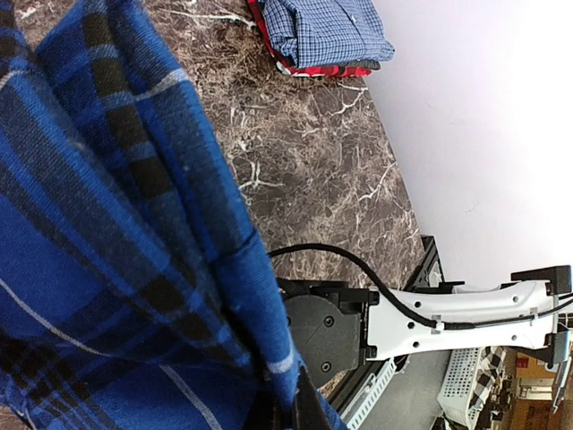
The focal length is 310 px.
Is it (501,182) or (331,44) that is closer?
(331,44)

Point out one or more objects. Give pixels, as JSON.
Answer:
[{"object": "cloth", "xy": [107, 224]}]

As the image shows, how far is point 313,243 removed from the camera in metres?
0.428

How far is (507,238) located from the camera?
610 millimetres

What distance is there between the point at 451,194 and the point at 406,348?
0.565 m

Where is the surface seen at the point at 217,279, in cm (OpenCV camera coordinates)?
(-1.6, 1.7, 7.8)

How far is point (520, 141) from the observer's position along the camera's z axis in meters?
0.500

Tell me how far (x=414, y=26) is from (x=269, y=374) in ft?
2.385

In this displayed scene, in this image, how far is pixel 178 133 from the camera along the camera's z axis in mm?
69

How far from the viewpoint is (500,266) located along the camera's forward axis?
65.0 cm

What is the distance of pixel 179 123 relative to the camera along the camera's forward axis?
0.223 feet

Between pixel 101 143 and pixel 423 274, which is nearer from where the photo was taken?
pixel 101 143

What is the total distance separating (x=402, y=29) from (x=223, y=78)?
0.475m

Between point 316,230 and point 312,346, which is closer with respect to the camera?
point 312,346

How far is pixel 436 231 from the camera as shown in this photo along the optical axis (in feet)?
2.411

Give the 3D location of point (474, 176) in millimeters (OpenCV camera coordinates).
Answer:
(453, -91, 607)

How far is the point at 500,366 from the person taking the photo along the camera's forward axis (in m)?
0.760
